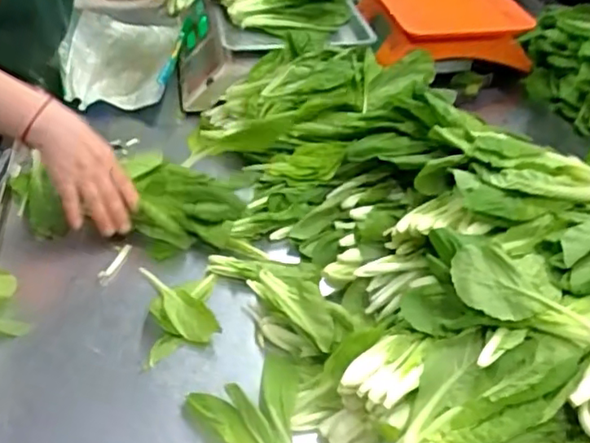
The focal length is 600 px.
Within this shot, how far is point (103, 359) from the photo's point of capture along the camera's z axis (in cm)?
61.5

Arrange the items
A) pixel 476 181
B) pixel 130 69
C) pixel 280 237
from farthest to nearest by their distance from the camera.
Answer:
pixel 130 69, pixel 280 237, pixel 476 181

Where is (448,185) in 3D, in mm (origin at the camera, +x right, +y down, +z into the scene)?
(168, -40, 656)

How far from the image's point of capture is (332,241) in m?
0.723

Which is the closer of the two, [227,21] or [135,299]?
[135,299]

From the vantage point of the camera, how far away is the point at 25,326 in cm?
62.7

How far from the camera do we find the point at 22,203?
746mm

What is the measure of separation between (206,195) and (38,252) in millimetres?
212

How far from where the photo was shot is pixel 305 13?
0.970 meters

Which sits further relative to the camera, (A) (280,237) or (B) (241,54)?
(B) (241,54)

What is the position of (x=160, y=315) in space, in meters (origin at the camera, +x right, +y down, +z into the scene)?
(-0.145, 0.101, 0.645)

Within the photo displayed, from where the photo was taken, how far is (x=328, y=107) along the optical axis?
0.833 metres

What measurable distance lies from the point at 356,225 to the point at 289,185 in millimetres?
135

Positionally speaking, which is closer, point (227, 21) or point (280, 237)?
point (280, 237)

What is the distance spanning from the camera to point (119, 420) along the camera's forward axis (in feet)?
1.853

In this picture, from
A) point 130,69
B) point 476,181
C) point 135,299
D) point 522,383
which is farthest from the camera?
point 130,69

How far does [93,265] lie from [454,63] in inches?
28.75

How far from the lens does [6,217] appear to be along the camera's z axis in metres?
0.744

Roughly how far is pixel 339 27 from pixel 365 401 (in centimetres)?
68.8

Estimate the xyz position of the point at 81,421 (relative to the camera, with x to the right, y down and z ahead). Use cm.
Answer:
(-19.9, 18.6, 56.0)

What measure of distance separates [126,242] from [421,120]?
1.269 ft

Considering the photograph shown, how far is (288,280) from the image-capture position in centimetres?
69.2

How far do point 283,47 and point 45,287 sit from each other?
1.529 ft
